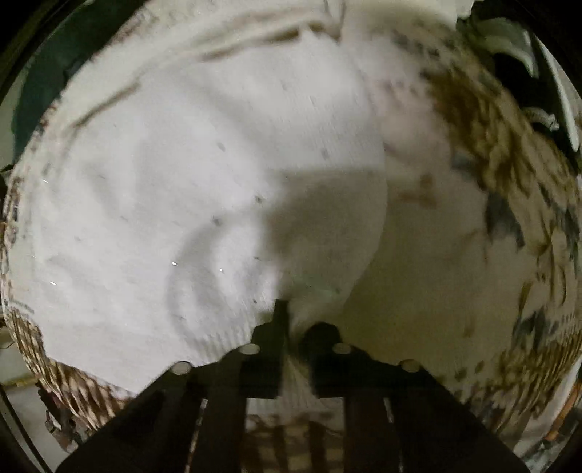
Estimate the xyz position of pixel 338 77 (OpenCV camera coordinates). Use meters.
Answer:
(0.033, -0.122, 0.124)

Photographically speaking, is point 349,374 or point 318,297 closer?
point 349,374

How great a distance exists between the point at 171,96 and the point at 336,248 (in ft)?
0.595

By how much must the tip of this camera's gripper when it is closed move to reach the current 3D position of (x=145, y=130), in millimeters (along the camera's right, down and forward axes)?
(-120, -130, 2)

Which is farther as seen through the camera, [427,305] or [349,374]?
[427,305]

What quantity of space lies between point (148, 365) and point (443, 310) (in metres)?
0.185

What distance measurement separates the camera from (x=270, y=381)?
6.6 cm

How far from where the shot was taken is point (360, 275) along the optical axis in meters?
0.108

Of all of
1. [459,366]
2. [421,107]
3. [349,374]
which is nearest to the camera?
[349,374]

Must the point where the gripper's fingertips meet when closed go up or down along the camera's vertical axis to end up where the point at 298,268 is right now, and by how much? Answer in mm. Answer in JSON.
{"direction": "up", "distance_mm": 24}

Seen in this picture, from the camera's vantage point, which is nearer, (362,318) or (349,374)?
(349,374)

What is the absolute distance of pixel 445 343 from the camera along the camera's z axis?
94 millimetres

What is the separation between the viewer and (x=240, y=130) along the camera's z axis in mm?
122

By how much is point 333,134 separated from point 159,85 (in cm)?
17.8

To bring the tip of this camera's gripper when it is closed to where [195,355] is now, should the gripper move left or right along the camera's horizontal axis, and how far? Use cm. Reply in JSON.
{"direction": "left", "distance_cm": 5.6}

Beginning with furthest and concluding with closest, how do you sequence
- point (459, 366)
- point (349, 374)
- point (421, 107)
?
1. point (421, 107)
2. point (459, 366)
3. point (349, 374)

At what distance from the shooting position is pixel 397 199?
0.109 meters

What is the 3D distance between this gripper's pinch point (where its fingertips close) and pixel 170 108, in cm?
17.6

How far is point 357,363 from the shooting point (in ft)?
0.229

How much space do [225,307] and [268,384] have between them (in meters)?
0.055

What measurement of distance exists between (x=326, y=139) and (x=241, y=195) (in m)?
0.058

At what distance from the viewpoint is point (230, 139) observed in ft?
0.400

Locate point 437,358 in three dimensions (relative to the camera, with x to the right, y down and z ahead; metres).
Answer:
(0.081, 0.063, 0.094)

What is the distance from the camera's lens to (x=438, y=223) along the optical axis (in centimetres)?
10.4

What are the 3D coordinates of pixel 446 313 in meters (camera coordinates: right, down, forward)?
(0.084, 0.037, 0.097)

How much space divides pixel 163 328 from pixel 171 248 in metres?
0.049

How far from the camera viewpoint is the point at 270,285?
110 millimetres
